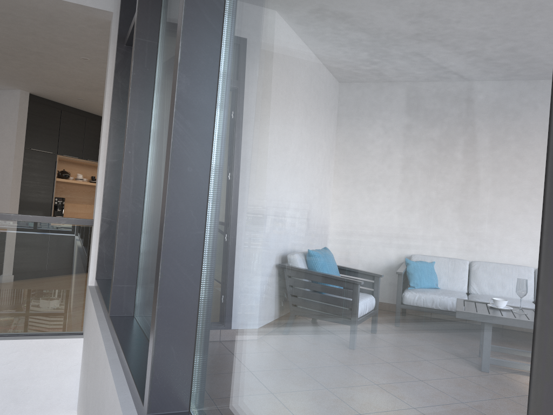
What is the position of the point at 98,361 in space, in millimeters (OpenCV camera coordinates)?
(-888, 767, 2383)

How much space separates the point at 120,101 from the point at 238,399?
308 cm

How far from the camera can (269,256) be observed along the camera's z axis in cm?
97

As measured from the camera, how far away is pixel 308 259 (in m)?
0.82

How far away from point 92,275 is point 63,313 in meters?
0.37

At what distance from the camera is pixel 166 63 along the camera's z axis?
7.54ft

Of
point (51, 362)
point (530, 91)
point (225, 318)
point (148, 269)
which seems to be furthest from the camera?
point (51, 362)

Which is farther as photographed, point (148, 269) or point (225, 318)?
point (148, 269)

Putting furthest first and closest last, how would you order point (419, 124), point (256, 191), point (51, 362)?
point (51, 362)
point (256, 191)
point (419, 124)

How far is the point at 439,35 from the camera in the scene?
57 cm

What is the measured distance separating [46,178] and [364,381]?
7.52 meters

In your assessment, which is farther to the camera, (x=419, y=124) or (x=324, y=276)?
(x=324, y=276)

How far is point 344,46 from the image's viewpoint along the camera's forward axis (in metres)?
0.77

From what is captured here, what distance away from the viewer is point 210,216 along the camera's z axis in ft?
4.52

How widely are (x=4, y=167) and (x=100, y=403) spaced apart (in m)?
5.70

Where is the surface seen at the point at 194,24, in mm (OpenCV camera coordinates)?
(-237, -529, 1387)

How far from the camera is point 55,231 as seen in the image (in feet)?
11.9

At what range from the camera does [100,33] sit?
13.7 feet

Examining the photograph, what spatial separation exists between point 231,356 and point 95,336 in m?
1.82

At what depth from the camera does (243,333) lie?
107 cm

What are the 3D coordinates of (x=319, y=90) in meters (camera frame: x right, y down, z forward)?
(0.08, -0.20, 0.83)

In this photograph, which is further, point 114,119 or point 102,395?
point 114,119

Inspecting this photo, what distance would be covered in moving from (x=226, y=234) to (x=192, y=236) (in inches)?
7.6
